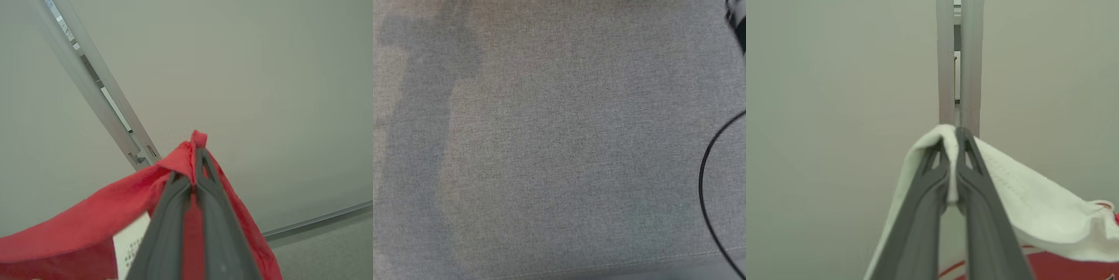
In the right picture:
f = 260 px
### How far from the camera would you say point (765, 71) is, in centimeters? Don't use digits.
thirty-seven centimetres

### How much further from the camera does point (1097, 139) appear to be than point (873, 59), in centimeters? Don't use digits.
eighteen centimetres

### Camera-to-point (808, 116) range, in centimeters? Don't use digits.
forty-one centimetres

